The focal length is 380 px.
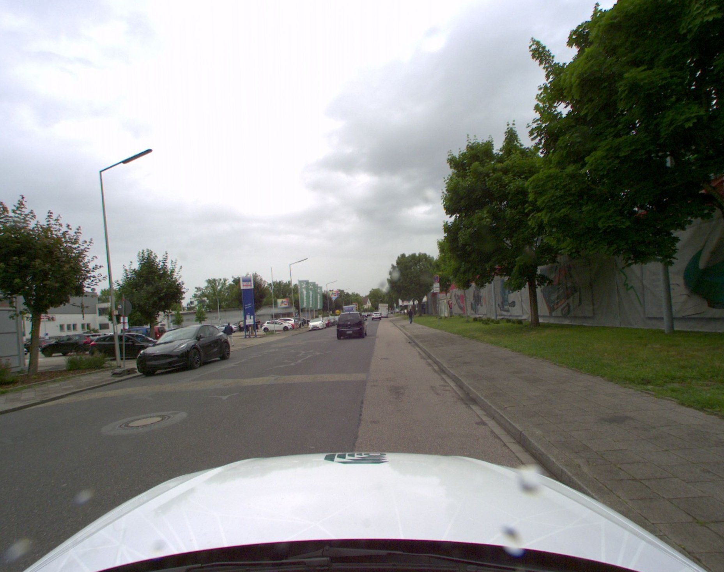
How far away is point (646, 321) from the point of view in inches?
520

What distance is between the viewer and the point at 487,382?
23.1 feet

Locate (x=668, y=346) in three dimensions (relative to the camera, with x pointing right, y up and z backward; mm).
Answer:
(6633, -1314, -8341)

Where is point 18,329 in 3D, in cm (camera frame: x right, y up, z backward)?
(-1555, -196, -1656)

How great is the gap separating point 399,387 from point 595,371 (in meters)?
3.53

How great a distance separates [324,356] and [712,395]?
10.4 metres

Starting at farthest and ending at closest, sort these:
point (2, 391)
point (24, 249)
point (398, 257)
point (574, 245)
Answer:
1. point (398, 257)
2. point (24, 249)
3. point (2, 391)
4. point (574, 245)

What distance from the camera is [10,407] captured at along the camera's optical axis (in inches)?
350

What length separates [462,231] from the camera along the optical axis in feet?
55.2

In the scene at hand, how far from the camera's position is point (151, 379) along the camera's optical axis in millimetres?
11384

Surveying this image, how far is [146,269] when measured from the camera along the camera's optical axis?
77.1 ft

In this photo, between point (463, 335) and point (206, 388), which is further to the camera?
point (463, 335)

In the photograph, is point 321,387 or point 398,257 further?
point 398,257

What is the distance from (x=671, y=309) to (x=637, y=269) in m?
2.97

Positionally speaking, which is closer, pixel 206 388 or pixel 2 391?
pixel 206 388

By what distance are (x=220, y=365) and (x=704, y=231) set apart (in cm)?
1510

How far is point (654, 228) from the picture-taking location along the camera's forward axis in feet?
27.7

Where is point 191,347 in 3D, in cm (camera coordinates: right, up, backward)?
(-592, -212, -1284)

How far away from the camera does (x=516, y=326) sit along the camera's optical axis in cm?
1889

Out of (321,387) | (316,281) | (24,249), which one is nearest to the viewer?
(321,387)

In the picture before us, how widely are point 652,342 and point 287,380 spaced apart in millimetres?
8734

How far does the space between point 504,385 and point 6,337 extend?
20366mm

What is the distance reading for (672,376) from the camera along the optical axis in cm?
599
